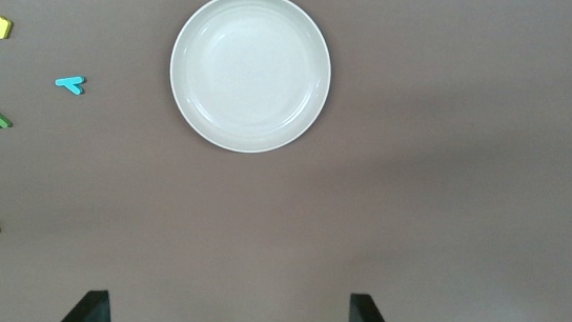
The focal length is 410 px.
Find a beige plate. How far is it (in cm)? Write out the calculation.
Pixel: (250, 71)
Edges: (169, 72), (330, 72)
Apparent span = 330 - 169 = 161 px
Real span ≈ 20.0 cm
Depth = focal length × real span / apparent span = 410 × 20.0 / 161 = 50.9 cm
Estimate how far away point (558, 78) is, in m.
0.535
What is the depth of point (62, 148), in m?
0.553
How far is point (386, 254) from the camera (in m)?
0.612
